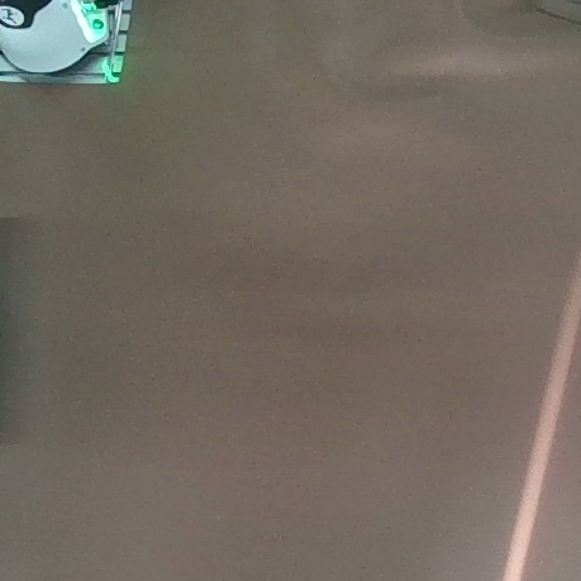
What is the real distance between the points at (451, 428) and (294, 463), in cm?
20.9
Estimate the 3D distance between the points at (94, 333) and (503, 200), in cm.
59.9
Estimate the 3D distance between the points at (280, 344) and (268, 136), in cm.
33.0
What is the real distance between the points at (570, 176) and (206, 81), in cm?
56.2
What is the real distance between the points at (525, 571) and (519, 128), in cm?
63.6
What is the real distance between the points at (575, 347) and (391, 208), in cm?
32.5
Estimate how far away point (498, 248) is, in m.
1.160
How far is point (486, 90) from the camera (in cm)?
123.7
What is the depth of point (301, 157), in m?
1.208
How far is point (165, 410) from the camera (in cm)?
108.4
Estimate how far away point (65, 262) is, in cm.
115.3
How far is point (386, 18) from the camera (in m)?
1.267
